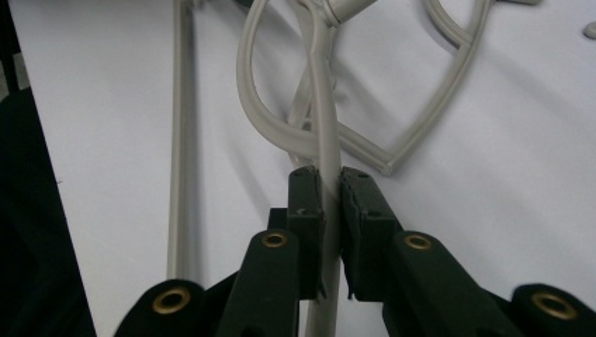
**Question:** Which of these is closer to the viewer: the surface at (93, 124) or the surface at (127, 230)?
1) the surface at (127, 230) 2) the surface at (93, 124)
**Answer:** 1

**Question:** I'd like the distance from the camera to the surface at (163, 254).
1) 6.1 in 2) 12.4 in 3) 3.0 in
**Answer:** 1

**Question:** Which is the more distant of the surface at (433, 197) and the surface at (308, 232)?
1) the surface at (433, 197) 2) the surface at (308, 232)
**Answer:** 1

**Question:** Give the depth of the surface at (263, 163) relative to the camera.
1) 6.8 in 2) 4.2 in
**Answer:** 1

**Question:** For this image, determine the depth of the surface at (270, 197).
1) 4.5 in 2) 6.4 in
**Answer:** 2

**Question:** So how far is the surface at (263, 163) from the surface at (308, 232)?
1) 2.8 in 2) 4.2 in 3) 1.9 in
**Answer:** 2

